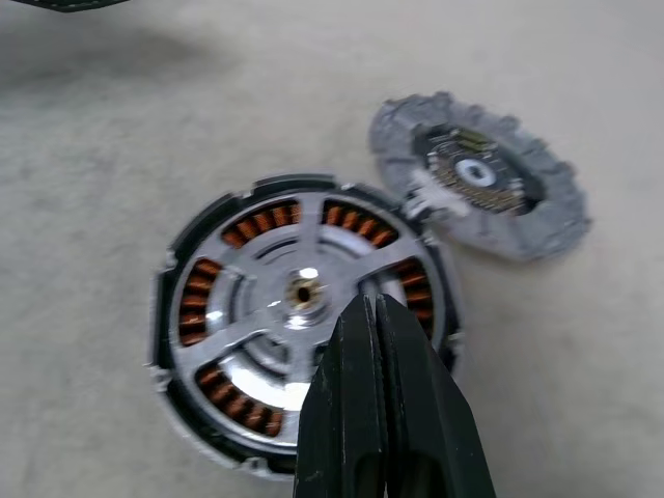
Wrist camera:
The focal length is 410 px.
farther one between the point at x=267, y=374 and the grey notched lid located at x=479, y=176: the grey notched lid located at x=479, y=176
farther one between the shiny spoked rotor located at x=273, y=273 and the point at x=620, y=379: the point at x=620, y=379
farther one between the point at x=53, y=459 and the point at x=171, y=91: the point at x=171, y=91
farther one between the dark round motor housing located at x=177, y=259 and the point at x=467, y=137: the point at x=467, y=137
the point at x=81, y=359 camera depth: 13.5 cm
3D distance between the point at x=53, y=459 and the shiny spoked rotor located at x=273, y=273: 8.5 cm
